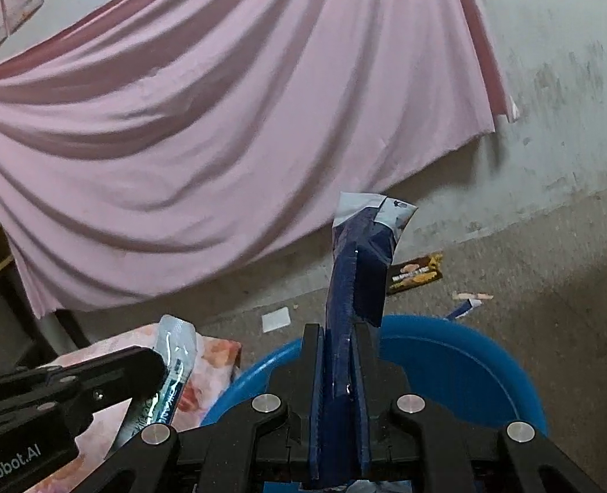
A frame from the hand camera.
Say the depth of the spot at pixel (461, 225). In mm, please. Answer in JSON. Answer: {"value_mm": 1134}
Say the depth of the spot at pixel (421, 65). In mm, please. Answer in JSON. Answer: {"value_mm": 854}
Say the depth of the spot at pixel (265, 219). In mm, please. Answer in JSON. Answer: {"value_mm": 1017}
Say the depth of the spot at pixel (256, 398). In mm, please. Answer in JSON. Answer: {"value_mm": 81}
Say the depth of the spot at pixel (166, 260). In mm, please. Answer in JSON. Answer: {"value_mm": 1060}
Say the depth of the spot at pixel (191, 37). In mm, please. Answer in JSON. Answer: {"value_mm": 846}
